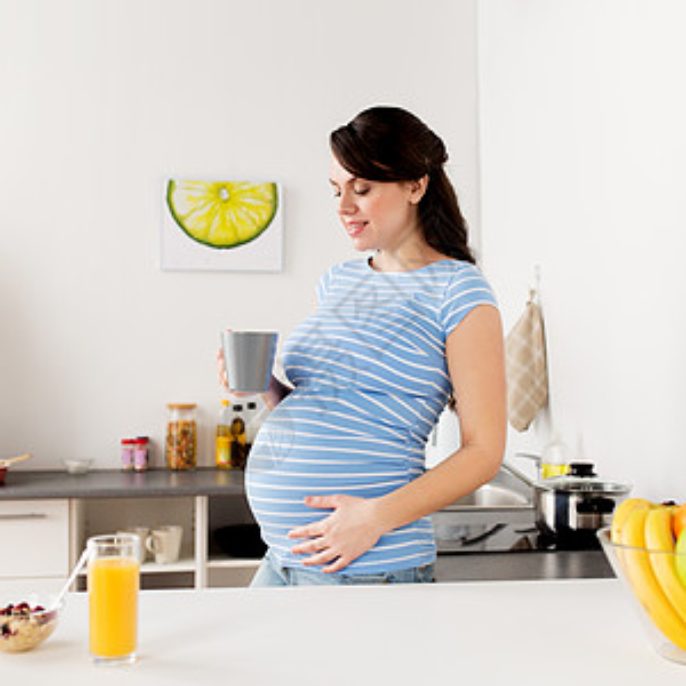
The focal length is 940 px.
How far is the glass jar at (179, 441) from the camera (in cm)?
321.3
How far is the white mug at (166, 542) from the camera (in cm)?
285.0
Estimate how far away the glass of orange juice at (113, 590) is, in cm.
94.3
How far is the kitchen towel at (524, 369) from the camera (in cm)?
262.5
